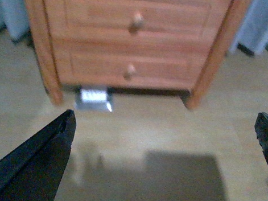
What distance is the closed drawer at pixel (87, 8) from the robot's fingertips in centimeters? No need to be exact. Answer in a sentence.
The closed drawer at pixel (87, 8) sits 40 cm from the gripper's fingertips.

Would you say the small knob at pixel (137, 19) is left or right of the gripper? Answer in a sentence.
To center on the small knob at pixel (137, 19), the arm must translate left.

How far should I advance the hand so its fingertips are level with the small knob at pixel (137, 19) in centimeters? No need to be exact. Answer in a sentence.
Projected onto the approach axis, the distance from the fingertips to the small knob at pixel (137, 19) comes to 39 cm.

